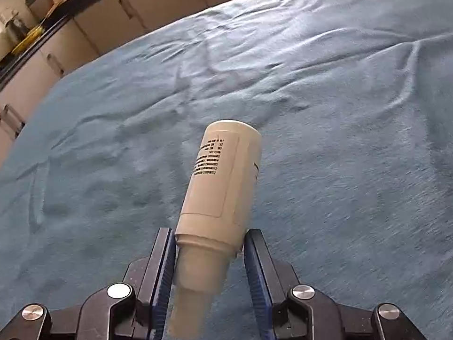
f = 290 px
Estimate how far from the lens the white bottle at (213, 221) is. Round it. The depth is 0.11 metres.
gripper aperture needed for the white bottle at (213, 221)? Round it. 0.03 metres wide.
